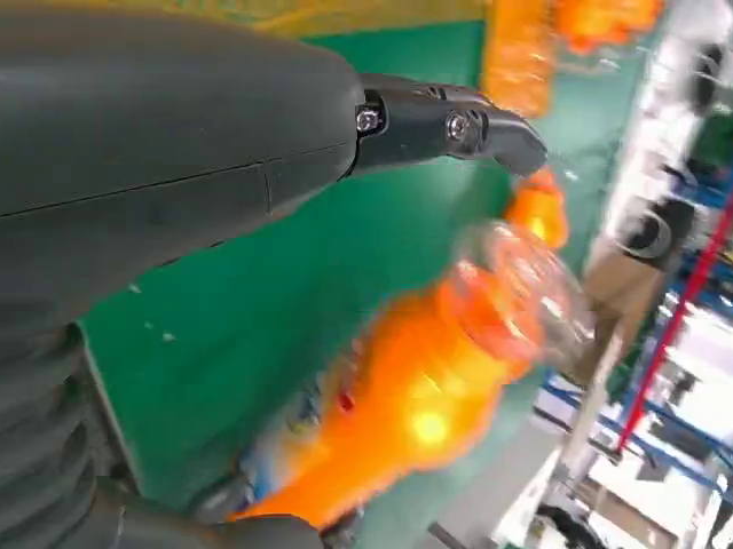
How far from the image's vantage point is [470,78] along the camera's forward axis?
42.1 cm

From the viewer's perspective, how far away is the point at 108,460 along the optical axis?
1.069ft

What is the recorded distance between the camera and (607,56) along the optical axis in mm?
579

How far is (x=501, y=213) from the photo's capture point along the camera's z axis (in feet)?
1.836

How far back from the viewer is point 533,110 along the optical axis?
488 millimetres

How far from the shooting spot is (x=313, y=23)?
0.292 meters
